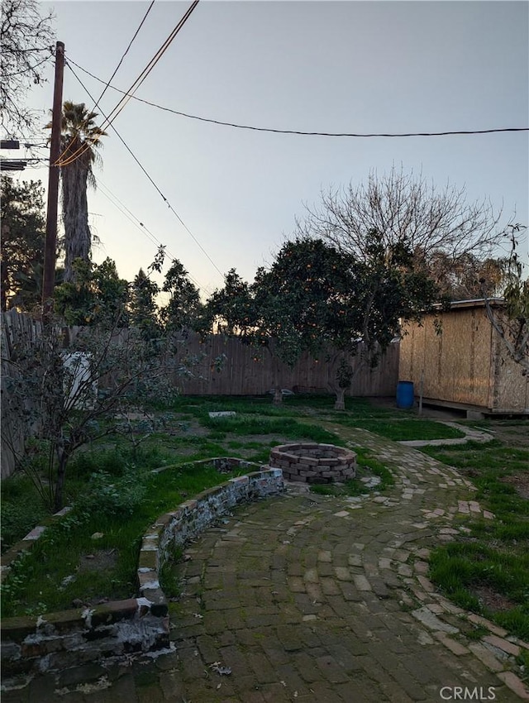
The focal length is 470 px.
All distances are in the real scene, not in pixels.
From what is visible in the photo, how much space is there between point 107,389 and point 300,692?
277cm

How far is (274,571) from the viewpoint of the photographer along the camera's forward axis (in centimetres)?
346

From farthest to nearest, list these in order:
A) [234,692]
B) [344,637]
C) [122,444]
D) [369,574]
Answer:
1. [122,444]
2. [369,574]
3. [344,637]
4. [234,692]

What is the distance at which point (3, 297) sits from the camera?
59.6 feet

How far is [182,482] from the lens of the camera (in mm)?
5137

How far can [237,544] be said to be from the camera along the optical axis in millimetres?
3957

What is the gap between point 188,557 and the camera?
366cm

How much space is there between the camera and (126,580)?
2971 mm

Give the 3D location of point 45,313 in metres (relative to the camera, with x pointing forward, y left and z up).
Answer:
(5.00, 2.32, 0.41)

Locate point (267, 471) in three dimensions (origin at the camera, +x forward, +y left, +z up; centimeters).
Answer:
(549, -3, -139)

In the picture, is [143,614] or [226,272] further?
[226,272]

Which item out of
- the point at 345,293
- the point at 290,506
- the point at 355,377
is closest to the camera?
the point at 290,506

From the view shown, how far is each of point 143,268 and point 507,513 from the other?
5.67 m

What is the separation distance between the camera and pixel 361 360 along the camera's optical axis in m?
14.4

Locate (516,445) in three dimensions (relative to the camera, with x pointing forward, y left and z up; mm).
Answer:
(9188, -4903, -1828)

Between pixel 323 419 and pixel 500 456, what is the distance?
394 centimetres

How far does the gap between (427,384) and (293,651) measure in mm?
13847

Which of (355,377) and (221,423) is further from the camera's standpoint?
(355,377)

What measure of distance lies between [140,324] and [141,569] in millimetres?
2437

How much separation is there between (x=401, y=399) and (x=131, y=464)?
38.5 feet

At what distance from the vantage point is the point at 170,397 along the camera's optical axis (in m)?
4.14

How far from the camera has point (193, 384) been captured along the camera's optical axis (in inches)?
600

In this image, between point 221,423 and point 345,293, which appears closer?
point 221,423
